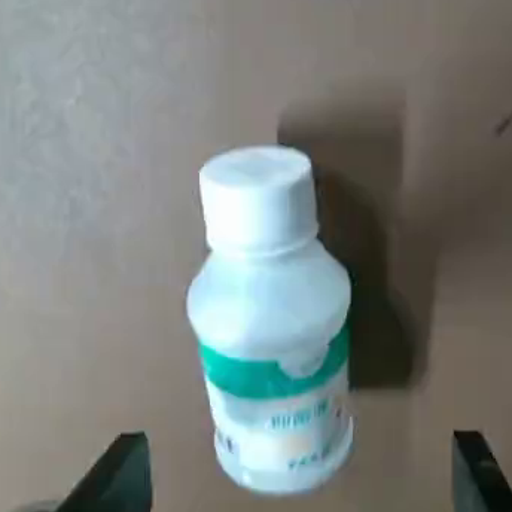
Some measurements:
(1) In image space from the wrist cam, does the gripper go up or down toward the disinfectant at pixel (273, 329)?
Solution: up
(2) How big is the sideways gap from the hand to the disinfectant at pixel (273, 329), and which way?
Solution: 0.8 centimeters left
